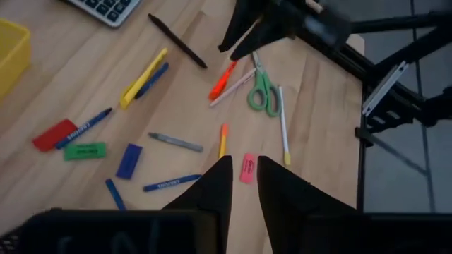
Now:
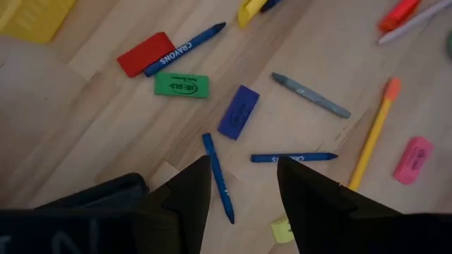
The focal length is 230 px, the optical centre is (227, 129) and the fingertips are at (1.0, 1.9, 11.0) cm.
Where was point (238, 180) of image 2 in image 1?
[136, 206]
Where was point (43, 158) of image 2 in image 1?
out of view
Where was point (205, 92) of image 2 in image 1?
[104, 152]
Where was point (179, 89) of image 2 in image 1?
[83, 153]
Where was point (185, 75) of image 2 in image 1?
[87, 143]
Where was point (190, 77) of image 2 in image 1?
[91, 144]
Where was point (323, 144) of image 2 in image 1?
[192, 169]
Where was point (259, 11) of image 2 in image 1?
[134, 98]
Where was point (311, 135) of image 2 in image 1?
[182, 165]
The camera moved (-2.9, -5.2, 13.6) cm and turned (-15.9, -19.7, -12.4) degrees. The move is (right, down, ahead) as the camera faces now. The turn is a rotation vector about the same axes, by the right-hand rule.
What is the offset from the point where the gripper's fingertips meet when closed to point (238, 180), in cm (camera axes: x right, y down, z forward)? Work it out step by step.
Match in image 1: (136, 206)
Lens distortion: small
Without the rotation = (136, 206) rotated by (15.9, 19.7, 12.4) degrees = (215, 126)
Shift in y = 126 - 180 = -54 px
Pixels from centre = 126 - 129 = -3 px
Depth = (focal length * move down - pixels from centre * move ahead) / shift = (230 * (-5.2) - (-3) * 13.6) / (-54) = (-1196 - (-40.8)) / (-54) = -1155.2 / (-54) = 21.4 cm
Right of the camera: about 1.1 cm
Down from the camera: about 4.9 cm
From the fingertips = (right, down, depth) - fingertips = (1.1, 4.9, 21.4) - (1.0, 1.9, 11.0) = (0.1, 3.0, 10.4) cm
Would closing now pinch that exact spot? no
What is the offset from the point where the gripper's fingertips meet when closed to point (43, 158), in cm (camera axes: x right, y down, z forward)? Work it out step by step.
Match in image 1: out of view, so can't triangulate
Depth: about 19.6 cm
Right of the camera: about -15.9 cm
Down from the camera: about 2.5 cm
From the fingertips = (right, down, depth) - fingertips = (-15.9, 2.5, 19.6) - (1.0, 1.9, 11.0) = (-16.9, 0.6, 8.6) cm
Would closing now pinch that exact spot? no
